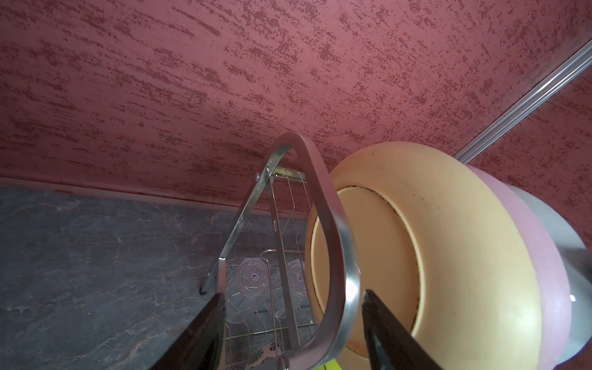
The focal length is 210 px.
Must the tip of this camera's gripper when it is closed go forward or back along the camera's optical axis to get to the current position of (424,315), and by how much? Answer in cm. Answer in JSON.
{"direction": "forward", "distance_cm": 2.3}

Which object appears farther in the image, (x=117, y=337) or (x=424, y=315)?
(x=117, y=337)

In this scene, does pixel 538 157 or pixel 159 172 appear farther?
pixel 538 157

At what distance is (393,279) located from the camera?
0.14 metres

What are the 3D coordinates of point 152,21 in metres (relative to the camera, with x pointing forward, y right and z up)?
(0.290, -0.197, 0.212)

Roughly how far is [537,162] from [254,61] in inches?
31.22

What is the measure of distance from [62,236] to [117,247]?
8.5 centimetres

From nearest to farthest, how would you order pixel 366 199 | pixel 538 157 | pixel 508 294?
pixel 508 294, pixel 366 199, pixel 538 157

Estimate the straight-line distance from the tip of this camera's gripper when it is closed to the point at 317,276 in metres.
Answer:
0.12

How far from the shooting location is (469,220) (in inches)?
4.43

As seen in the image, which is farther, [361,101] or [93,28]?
[361,101]

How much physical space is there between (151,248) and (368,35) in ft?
1.88

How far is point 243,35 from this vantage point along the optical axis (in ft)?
1.06

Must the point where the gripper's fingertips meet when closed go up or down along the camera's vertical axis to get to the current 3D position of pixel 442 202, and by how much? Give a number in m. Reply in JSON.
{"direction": "up", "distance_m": 0.041}

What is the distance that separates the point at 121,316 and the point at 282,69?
485 mm

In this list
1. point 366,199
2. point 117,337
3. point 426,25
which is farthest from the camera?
point 426,25

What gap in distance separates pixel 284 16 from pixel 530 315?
0.39m

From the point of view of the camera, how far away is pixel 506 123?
62.3 centimetres

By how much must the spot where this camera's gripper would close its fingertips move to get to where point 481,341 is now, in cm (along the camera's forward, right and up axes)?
(0.7, 9.2, -2.1)

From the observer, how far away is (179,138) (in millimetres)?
428

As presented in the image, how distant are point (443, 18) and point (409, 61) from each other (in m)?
0.07

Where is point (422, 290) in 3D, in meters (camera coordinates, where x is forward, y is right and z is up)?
(0.119, 0.074, -0.057)

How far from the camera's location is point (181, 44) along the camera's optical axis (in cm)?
31.6

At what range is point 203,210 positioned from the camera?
551 millimetres

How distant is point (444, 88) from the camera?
1.614 feet

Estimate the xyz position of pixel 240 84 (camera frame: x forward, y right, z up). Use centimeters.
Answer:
(37.5, -9.5, 16.8)

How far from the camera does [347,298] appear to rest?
3.95 inches
